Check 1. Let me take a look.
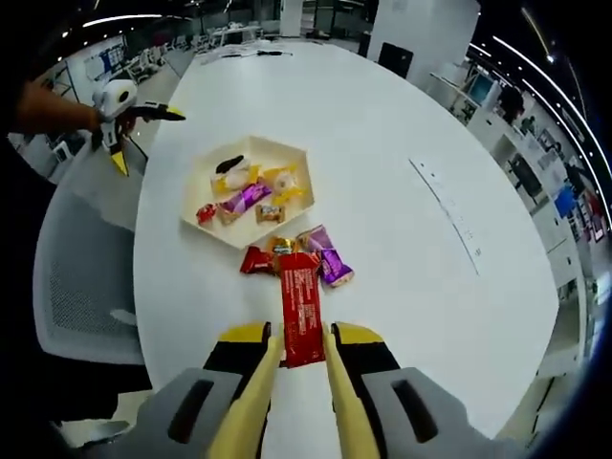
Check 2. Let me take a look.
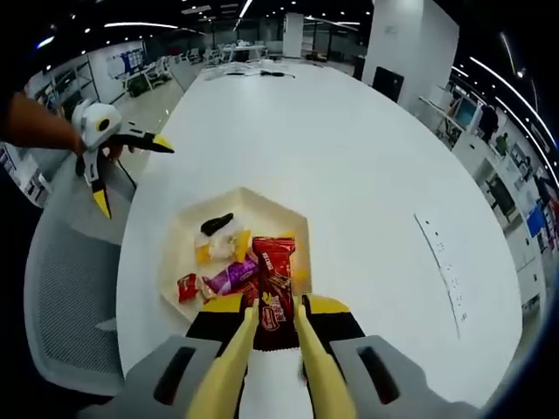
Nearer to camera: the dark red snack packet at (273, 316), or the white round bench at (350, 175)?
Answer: dark red snack packet
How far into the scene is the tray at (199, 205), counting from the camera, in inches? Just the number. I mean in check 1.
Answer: 11.3
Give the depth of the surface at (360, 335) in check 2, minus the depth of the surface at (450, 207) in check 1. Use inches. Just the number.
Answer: -11.2
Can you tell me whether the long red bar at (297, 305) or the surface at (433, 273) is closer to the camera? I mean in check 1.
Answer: long red bar at (297, 305)
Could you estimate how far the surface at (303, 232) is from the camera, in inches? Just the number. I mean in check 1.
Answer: 11.0
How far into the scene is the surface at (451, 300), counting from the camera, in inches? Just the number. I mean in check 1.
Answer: 9.9
